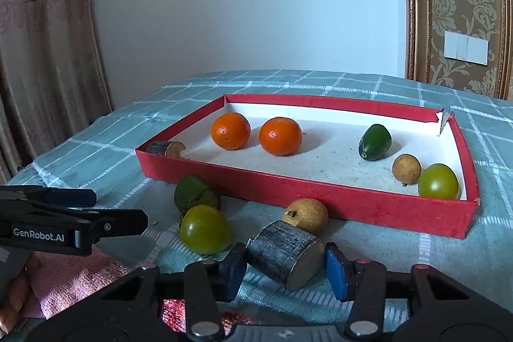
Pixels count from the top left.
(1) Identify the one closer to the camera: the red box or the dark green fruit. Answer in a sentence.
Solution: The red box is closest.
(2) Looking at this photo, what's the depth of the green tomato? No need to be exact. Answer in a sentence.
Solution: Its depth is about 18 cm.
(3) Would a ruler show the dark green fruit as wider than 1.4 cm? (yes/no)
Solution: yes
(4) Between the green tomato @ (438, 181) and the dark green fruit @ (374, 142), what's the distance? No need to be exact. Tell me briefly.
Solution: Just about 8 cm.
